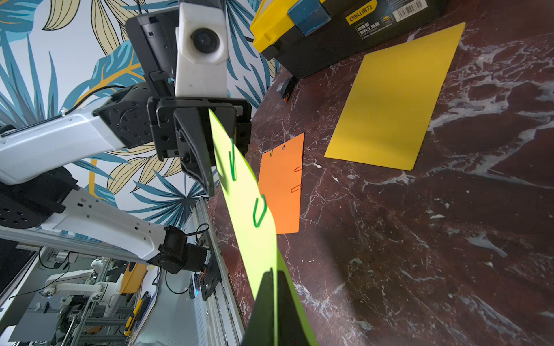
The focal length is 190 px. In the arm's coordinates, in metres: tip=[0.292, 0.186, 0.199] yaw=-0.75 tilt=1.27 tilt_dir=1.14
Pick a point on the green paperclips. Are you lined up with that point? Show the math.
Green paperclips: at (259, 211)
Going straight down, the gripper lands at: (404, 312)
Gap right in the picture ~ 0.006 m, ignoring height (the point only appears left of the landing spot because of the viewpoint)
Gap up in the picture ~ 0.027 m
Picture right, in the arm's axes = (cos(yaw), sin(yaw)) = (cos(-0.75), sin(-0.75)) = (0.732, -0.682)
Picture up, in the arm's axes = (-sin(yaw), cos(yaw)) = (0.682, 0.732)
Move = gap right * picture right + gap up * picture up = 0.006 * (0.732, -0.682) + 0.027 * (0.682, 0.732) = (0.023, 0.016) m
Goal = tip + move = (0.292, 0.186) + (0.023, 0.016) = (0.315, 0.202) m
Length of the move = sqrt(0.023**2 + 0.016**2) = 0.028 m
Lined up (within 0.02 m)? 0.028 >= 0.02, so no
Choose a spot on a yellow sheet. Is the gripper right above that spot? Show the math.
Yellow sheet: at (389, 99)
Going straight down, the gripper lands at: (404, 312)
Gap right in the picture ~ 0.081 m, ignoring height (the point only appears left of the landing spot because of the viewpoint)
Gap up in the picture ~ 0.259 m
Picture right, in the arm's axes = (cos(yaw), sin(yaw)) = (cos(-0.75), sin(-0.75)) = (0.732, -0.682)
Picture up, in the arm's axes = (-sin(yaw), cos(yaw)) = (0.682, 0.732)
Move = gap right * picture right + gap up * picture up = 0.081 * (0.732, -0.682) + 0.259 * (0.682, 0.732) = (0.236, 0.134) m
Goal = tip + move = (0.292, 0.186) + (0.236, 0.134) = (0.528, 0.320) m
Length of the move = sqrt(0.236**2 + 0.134**2) = 0.271 m
Lined up (within 0.02 m)? 0.271 >= 0.02, so no
